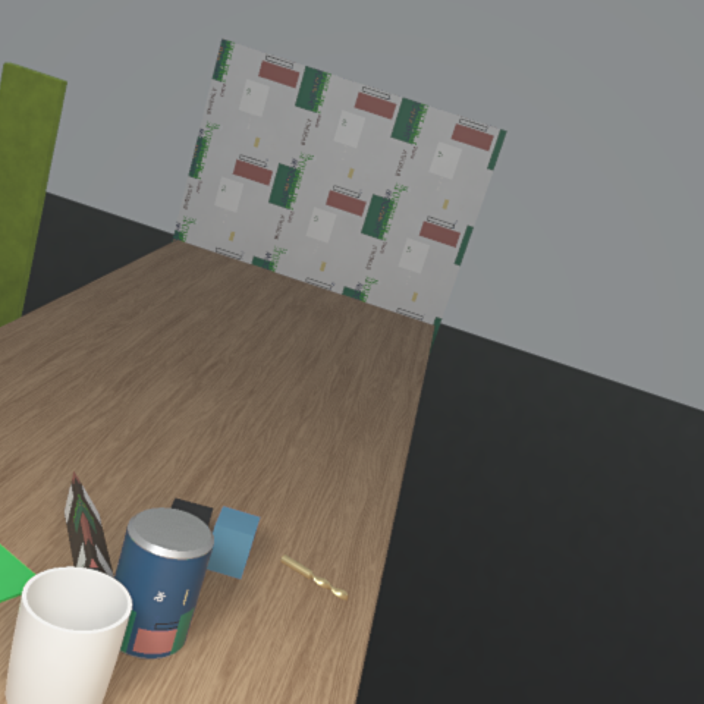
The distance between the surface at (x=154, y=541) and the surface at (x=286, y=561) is 10.0 in.
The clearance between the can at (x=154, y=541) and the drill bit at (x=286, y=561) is 6.5 in.
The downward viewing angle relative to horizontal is 18 deg.
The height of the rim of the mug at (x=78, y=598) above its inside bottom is 3.4 in.
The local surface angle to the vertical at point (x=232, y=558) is 0 deg.
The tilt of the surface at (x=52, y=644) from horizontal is 89 deg.
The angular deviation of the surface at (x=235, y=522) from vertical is 88 deg.
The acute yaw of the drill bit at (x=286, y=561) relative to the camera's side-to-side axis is 31 deg.
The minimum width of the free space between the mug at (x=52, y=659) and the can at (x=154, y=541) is 0.3 in.
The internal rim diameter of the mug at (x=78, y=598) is 2.9 in.
